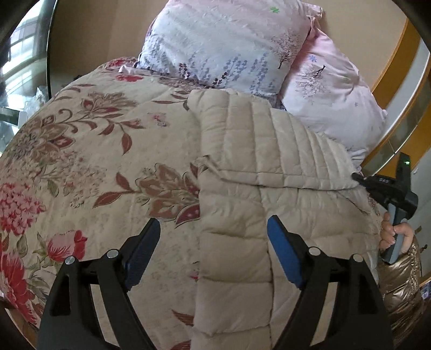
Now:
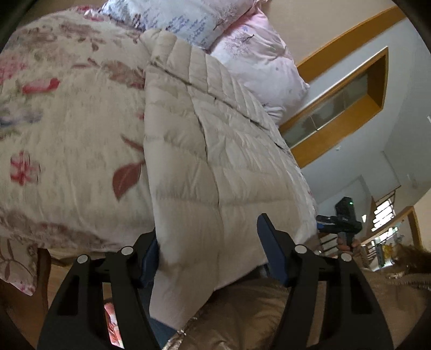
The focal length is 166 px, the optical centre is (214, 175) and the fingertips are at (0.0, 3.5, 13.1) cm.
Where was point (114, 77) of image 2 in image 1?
[155, 209]
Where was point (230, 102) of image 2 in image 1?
[312, 185]
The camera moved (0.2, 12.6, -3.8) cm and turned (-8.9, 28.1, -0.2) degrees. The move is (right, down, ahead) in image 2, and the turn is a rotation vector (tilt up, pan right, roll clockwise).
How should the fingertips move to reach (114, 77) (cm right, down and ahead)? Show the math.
In image 1: (155, 209)
Lens distortion: too large to triangulate
Estimated depth ≈ 14.2 cm
Right of the camera ≈ -11.8 cm
Down from the camera ≈ -11.5 cm
From the fingertips = (right, down, depth) − fingertips = (-11.8, -11.5, 14.2) − (0.0, 3.5, 13.1) = (-11.8, -15.0, 1.1) cm
Would closing now pinch that exact spot? no
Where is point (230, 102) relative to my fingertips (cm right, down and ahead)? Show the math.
In image 1: (312, 185)
Lens distortion: too large to triangulate
Estimated depth ≈ 31.2 cm
Right of the camera ≈ 3.2 cm
Down from the camera ≈ -14.7 cm
From the fingertips = (right, down, depth) − fingertips = (3.2, -14.7, 31.2) − (0.0, 3.5, 13.1) = (3.2, -18.2, 18.1) cm
Would closing now pinch that exact spot? no
